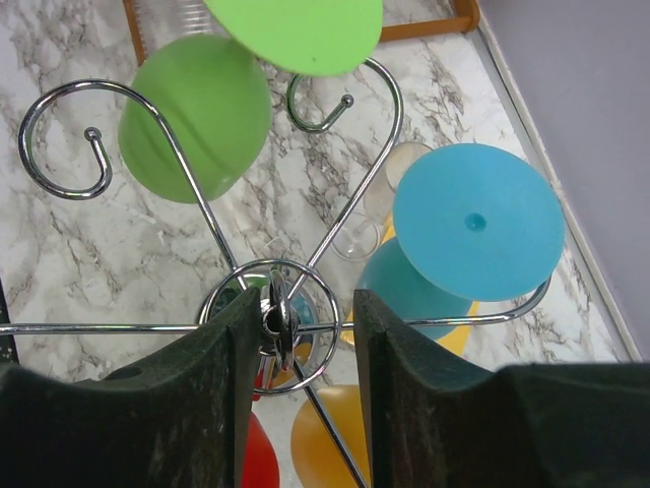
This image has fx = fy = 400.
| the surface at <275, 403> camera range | 461 millimetres |
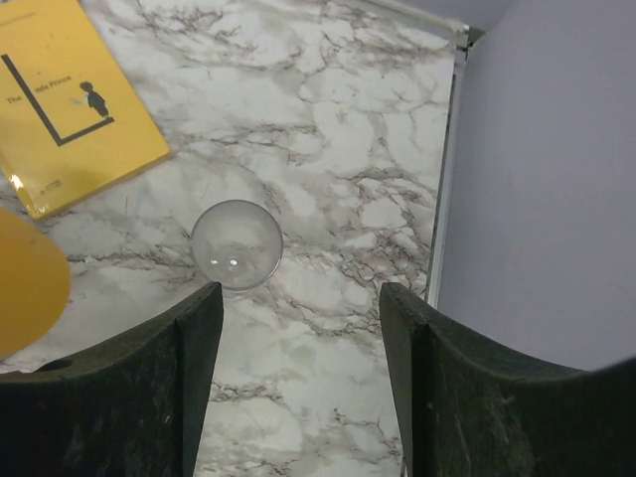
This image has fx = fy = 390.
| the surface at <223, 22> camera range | 469 millimetres |
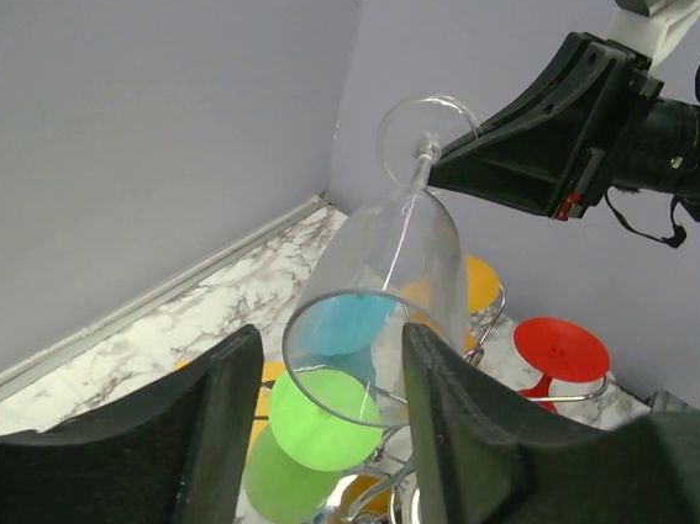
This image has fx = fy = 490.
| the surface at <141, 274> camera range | 755 millimetres |
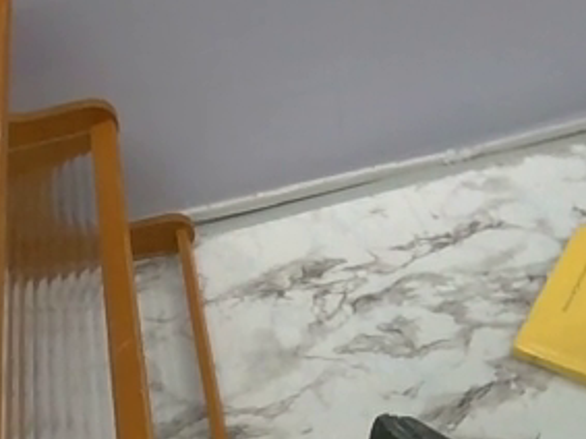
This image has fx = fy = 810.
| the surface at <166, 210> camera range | 788 millimetres |
